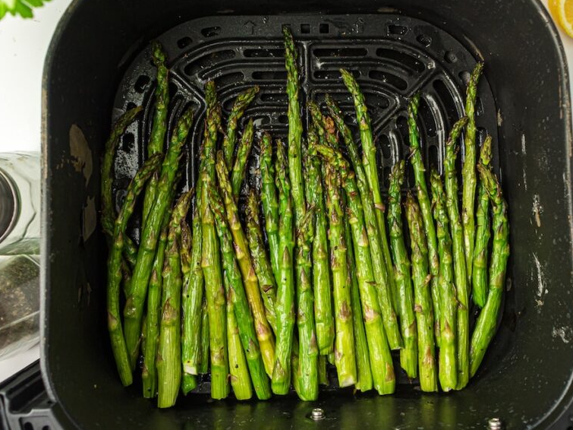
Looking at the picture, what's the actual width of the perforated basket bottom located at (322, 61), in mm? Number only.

206

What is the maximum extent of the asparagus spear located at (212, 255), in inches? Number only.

6.3

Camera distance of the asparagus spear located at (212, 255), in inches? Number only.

13.9

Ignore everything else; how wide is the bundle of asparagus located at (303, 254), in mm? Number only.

208

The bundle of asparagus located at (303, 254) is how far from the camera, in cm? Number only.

35.5

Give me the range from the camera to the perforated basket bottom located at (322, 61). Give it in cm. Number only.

38.1

